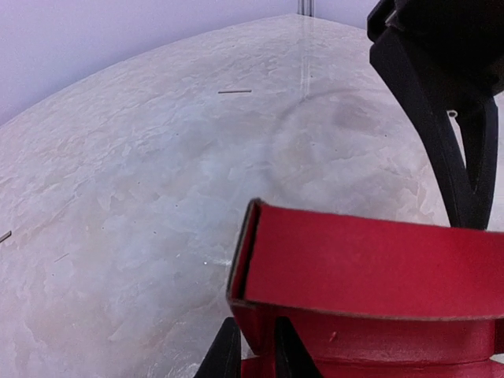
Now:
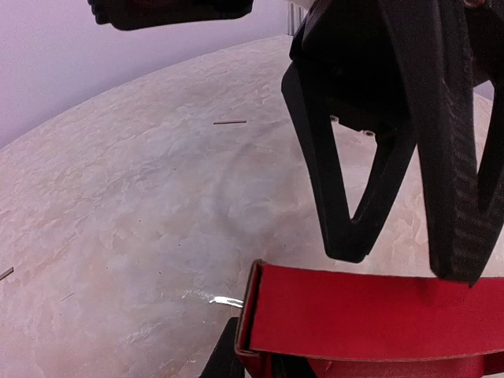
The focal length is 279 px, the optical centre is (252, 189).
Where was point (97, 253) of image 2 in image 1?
[94, 214]
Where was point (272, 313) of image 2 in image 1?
moved
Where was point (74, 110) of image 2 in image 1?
[80, 83]
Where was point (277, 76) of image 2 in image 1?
[285, 51]
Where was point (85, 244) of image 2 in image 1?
[83, 206]
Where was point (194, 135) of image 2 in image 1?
[198, 103]
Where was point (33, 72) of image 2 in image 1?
[40, 47]
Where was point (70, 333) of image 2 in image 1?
[61, 293]
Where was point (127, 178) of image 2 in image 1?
[129, 143]
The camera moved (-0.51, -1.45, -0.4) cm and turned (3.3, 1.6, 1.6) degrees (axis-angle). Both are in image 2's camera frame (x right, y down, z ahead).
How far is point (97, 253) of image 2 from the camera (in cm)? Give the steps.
Match in image 1: (94, 214)
Lens distortion: too large to triangulate
Depth ≈ 17.4 cm
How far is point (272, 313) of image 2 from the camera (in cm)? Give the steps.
Match in image 1: it moved, so can't triangulate
Depth ≈ 6.7 cm
